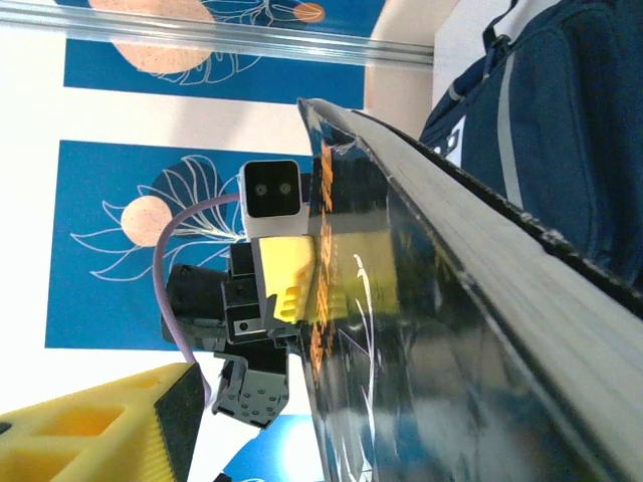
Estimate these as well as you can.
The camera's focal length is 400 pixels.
Looking down the gripper's axis, the fingertips are behind the bag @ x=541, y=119 by 0.251 metres.
The side offset from the fingertips to the bag works out to 0.170 metres right.
The tool-frame vertical offset from the gripper line to the bag comes out to 0.019 metres up.
